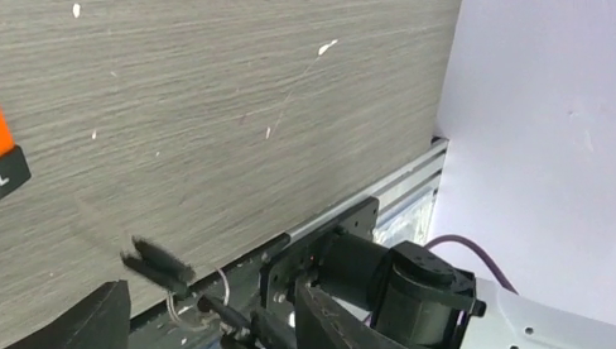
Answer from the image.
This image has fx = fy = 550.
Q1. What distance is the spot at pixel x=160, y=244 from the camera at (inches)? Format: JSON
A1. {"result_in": 13.5}

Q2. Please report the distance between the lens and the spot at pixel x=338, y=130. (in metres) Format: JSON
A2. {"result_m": 0.506}

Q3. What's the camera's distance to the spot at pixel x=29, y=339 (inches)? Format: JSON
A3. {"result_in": 3.6}

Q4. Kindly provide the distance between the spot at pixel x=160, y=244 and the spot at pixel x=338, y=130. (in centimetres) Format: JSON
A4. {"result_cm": 22.0}

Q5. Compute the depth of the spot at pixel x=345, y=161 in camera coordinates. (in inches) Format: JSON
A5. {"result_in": 21.1}

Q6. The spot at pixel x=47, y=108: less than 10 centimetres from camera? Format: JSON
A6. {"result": false}

